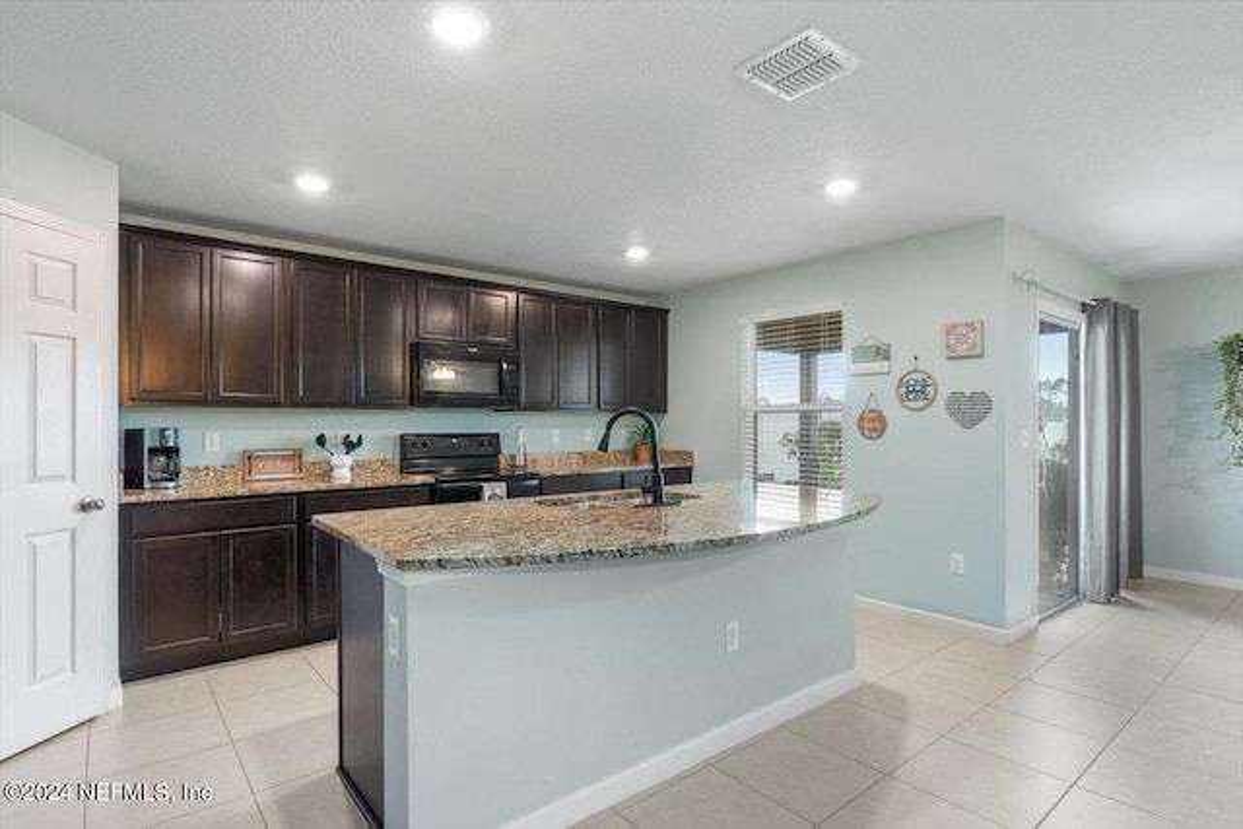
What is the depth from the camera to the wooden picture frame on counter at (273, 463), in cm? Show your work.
Edges: (243, 466), (303, 464)
Real span parallel to the image plane ~ 38.1 cm
Span in the image = sqrt((303 - 243)**2 + (466 - 464)**2) = 60 px
Focal length ~ 640 px
Distance = focal length * real span / span in the image = 640 * 38.1 / 60 = 406.4 cm
